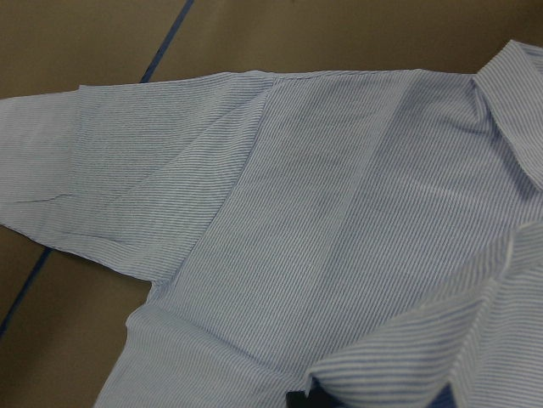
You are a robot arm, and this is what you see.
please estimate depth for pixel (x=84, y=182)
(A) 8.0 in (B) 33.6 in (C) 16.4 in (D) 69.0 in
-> C
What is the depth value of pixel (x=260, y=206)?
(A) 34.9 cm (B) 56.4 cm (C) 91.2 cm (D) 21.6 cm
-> A
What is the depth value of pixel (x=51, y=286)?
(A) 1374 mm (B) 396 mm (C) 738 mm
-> B
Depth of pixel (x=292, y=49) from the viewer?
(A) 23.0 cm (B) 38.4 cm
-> B
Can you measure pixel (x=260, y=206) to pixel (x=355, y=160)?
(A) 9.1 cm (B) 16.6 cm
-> A
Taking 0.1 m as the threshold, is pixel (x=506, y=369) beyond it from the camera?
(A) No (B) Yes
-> B
